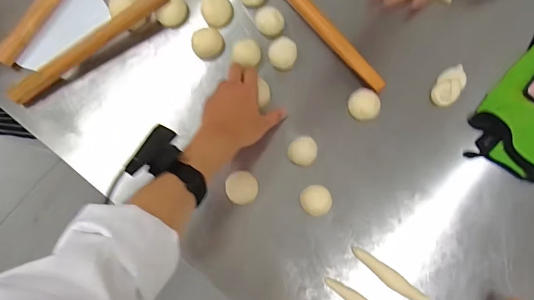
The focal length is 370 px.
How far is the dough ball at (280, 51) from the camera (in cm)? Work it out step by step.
Edges: (283, 36), (283, 71)
Actual size ≈ 5.9 cm
Size in pixels = 71 - 36 = 35 px
Distance = focal length * actual size / size in pixels = 370 * 5.9 / 35 = 62.4 cm
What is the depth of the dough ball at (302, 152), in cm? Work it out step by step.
Edges: (303, 135), (303, 166)
Actual size ≈ 5.0 cm
Size in pixels = 166 - 135 = 31 px
Distance = focal length * actual size / size in pixels = 370 * 5.0 / 31 = 59.7 cm
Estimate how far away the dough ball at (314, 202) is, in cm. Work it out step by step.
Edges: (299, 200), (332, 200)
Actual size ≈ 5.3 cm
Size in pixels = 332 - 299 = 33 px
Distance = focal length * actual size / size in pixels = 370 * 5.3 / 33 = 59.4 cm
